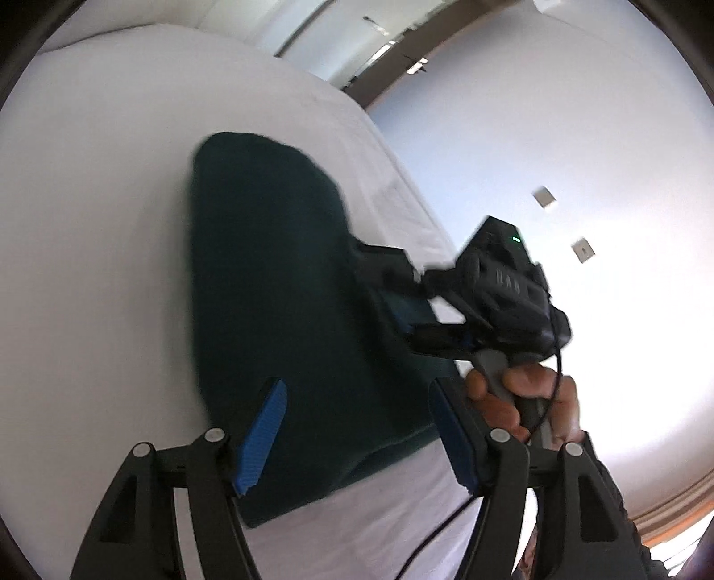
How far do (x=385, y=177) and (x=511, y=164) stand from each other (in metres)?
1.065

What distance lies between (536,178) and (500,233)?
1.341 metres

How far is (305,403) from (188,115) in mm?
401

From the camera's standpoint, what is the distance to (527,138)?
1.068 m

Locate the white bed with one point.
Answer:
(89, 246)

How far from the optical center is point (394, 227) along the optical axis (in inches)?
18.06

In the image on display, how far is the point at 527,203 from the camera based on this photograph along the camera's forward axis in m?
1.121

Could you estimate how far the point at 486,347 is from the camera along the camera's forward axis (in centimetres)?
17.6

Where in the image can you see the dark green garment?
(276, 289)

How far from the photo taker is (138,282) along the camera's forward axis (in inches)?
5.93

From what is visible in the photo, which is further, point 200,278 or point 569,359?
point 569,359

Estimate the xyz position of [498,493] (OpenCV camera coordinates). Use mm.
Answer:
(36, 48, 50)

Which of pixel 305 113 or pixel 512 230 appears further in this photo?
pixel 305 113

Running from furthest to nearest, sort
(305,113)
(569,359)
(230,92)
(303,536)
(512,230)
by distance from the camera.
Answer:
(569,359)
(305,113)
(230,92)
(512,230)
(303,536)

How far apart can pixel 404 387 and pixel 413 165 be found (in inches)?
67.76

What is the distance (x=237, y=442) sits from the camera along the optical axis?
0.071 meters

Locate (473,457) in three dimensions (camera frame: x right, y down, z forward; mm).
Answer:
(35, 45, 67)

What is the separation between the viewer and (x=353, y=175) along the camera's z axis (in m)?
0.472

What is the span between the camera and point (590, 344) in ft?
2.963
